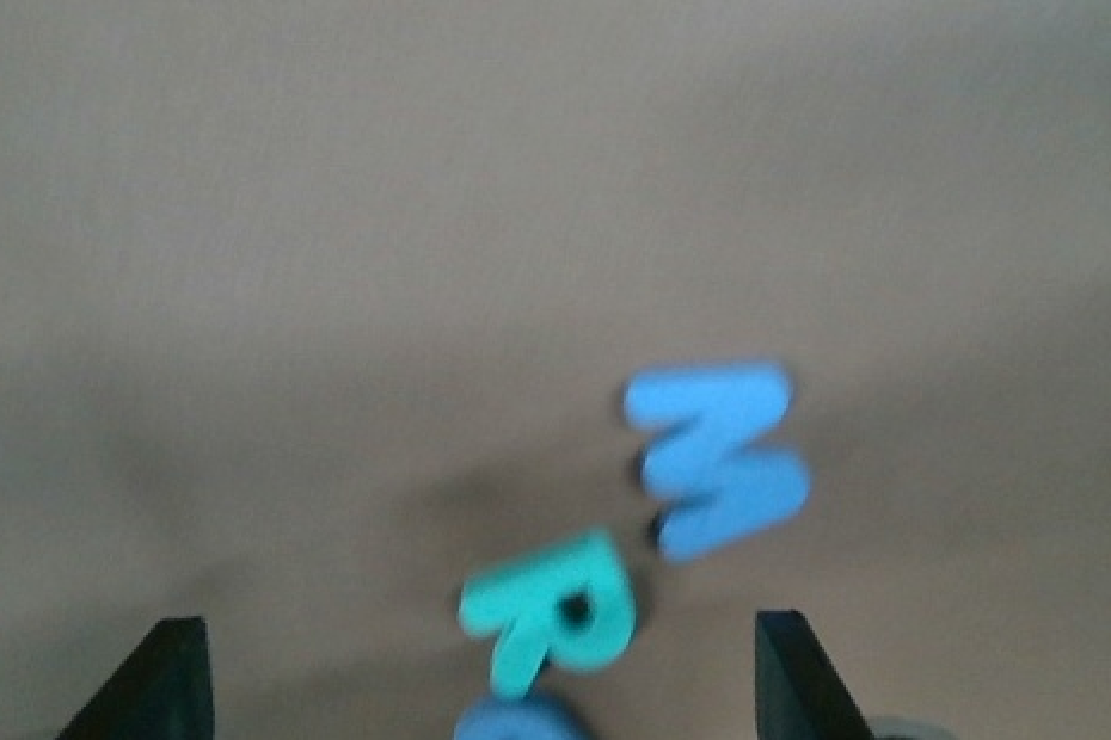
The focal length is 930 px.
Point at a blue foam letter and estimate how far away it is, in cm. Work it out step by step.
Location: (727, 490)
Edge pixels: (700, 367), (742, 536)
Size in the image = sqrt((742 - 700)**2 + (536 - 367)**2) = 174 px
Physical size ~ 3.7 cm
Depth = focal length * physical size / size in the image = 930 * 3.7 / 174 = 19.8 cm
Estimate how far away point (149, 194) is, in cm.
18.8
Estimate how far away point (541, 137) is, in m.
0.183
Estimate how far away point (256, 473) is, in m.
0.197
